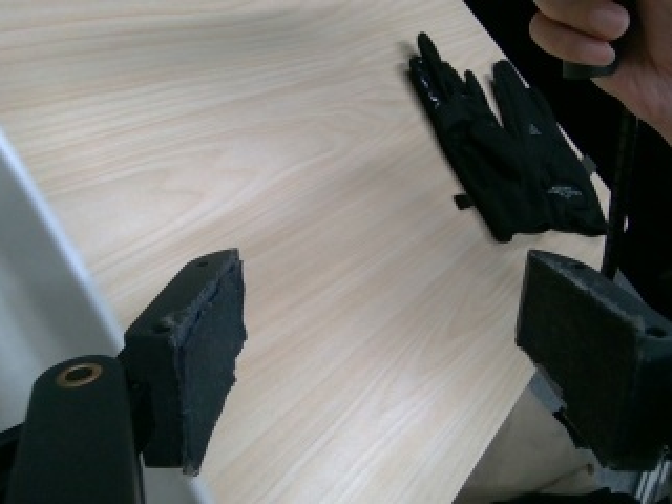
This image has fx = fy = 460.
- What is the Euclidean distance between the spot at pixel x=295, y=316 and the gloves at pixel x=511, y=158? A rough figure will do. Write numbers in words.
- Twenty-seven centimetres.
- Tell me if the spot at pixel x=568, y=465 is nearer to the camera than 100 centimetres.
- Yes.
- In terms of depth, which comes first from the camera: the spot at pixel x=599, y=59 or the gloves at pixel x=511, y=158?
- The spot at pixel x=599, y=59.
